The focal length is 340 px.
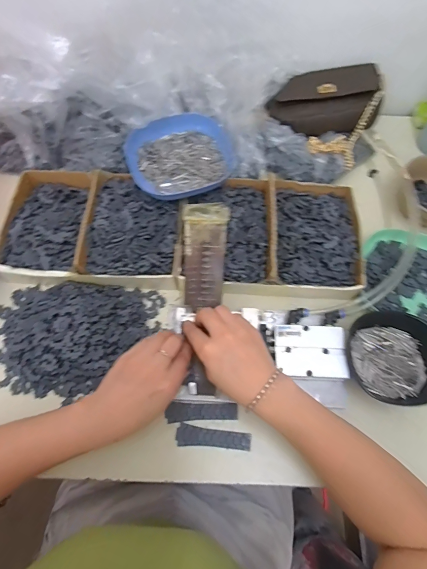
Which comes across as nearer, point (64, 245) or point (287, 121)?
point (64, 245)

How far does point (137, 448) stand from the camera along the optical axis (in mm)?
385

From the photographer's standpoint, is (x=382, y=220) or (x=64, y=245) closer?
(x=64, y=245)

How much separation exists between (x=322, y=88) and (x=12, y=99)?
0.434 metres

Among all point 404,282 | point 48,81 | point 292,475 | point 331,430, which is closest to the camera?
point 331,430

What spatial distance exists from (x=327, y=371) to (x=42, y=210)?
1.465ft

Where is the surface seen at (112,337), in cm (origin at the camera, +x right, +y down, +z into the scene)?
(-12.5, 6.6, 41.6)

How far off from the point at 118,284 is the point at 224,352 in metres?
0.193

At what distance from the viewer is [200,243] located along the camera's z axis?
41.9 centimetres

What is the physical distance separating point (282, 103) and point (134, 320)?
0.406 metres

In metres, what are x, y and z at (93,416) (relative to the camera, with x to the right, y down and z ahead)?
(-0.116, 0.127, 0.323)

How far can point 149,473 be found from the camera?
37.6 cm

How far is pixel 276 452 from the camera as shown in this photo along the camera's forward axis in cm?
38.1

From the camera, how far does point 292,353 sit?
40.3cm

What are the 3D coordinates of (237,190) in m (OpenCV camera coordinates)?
(0.035, -0.140, 0.500)

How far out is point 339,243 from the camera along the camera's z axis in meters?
0.456

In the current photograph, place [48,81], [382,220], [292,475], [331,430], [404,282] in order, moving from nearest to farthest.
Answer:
[331,430], [292,475], [48,81], [404,282], [382,220]

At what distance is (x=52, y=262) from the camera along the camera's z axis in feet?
1.478

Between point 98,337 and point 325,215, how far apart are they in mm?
356

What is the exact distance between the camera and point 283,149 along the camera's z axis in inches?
21.54

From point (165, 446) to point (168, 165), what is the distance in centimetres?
37.5

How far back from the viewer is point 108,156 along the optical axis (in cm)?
50.1

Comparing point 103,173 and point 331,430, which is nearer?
point 331,430
